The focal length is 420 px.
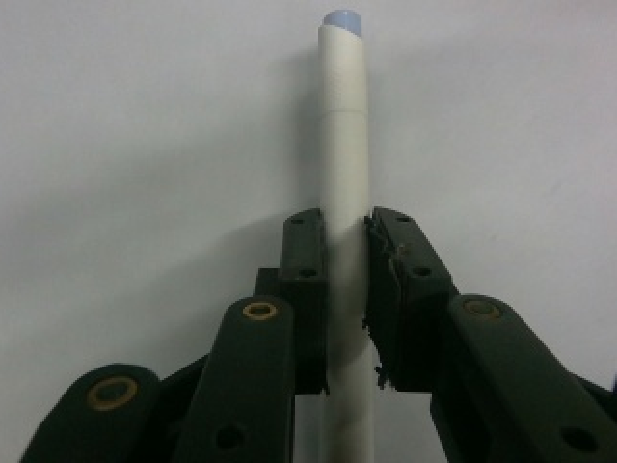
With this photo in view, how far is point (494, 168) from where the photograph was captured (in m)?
0.123

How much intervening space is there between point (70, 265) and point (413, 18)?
130mm

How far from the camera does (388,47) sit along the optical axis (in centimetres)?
13.1

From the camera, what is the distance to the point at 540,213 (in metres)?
0.121

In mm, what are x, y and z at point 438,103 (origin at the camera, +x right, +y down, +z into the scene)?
(40, -39, 128)

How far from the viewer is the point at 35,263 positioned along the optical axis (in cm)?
12.3

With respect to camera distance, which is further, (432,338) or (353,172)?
(353,172)

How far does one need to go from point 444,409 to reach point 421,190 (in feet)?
0.217

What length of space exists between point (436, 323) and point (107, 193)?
0.334 ft

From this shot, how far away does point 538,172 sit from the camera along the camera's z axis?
0.123 m

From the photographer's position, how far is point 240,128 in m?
0.128

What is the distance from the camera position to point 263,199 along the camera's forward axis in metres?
0.124

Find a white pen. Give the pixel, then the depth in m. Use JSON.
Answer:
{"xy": [344, 143], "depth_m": 0.100}

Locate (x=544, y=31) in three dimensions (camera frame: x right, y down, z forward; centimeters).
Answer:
(7.4, -6.2, 13.0)

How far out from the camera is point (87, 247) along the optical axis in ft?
0.405

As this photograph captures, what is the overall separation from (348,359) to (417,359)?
21 millimetres

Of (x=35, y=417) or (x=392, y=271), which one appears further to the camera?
(x=35, y=417)

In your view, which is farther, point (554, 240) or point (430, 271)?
point (554, 240)
